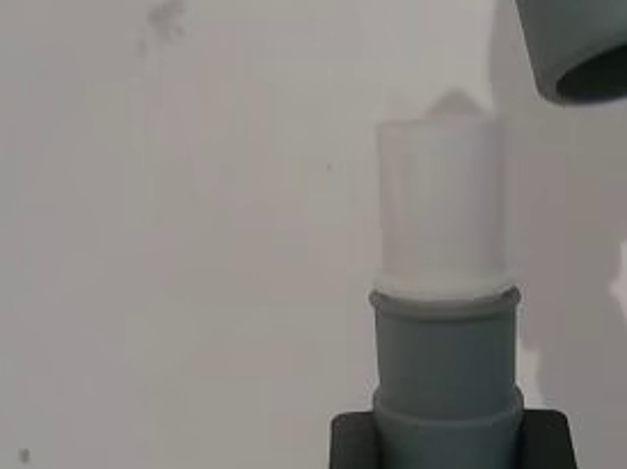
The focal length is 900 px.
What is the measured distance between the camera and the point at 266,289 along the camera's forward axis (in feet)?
1.018

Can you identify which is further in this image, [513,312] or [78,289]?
[78,289]

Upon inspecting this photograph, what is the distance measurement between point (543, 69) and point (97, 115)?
0.251 meters

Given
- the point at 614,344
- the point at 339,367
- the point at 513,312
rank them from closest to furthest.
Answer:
the point at 513,312 < the point at 614,344 < the point at 339,367

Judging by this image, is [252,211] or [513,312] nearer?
[513,312]

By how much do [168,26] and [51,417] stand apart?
0.498ft

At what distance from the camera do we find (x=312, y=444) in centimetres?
29.5

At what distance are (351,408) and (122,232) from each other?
112 mm

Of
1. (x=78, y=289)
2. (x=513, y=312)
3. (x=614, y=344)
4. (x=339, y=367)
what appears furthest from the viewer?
(x=78, y=289)

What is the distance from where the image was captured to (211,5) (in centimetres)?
33.6

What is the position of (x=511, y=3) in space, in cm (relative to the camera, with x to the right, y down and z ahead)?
(6.2, -7.1, 28.3)

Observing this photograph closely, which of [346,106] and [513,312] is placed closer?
[513,312]

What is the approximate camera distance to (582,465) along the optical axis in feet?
0.842

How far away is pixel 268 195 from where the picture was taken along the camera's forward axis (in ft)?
1.032

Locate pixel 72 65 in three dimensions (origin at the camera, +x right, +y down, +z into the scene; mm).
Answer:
(-91, -63, 365)

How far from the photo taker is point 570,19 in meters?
0.123

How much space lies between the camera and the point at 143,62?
13.69 inches

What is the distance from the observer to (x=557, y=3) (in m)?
0.125

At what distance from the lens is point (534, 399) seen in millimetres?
267

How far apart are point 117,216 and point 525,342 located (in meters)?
0.160

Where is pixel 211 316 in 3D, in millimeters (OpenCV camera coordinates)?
(-35, 29, 320)

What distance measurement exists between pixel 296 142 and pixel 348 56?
34mm

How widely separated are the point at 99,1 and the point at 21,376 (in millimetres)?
146
